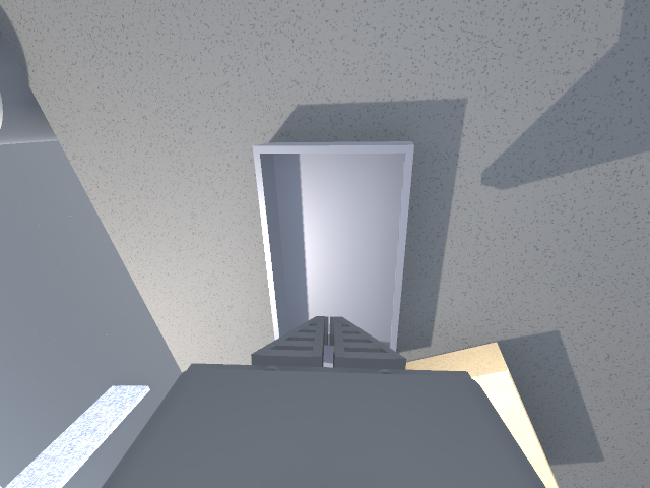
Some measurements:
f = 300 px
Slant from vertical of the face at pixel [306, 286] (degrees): 90
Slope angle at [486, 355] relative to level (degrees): 90
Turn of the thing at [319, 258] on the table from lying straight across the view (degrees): 88
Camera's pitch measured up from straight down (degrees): 27
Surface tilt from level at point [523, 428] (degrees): 0
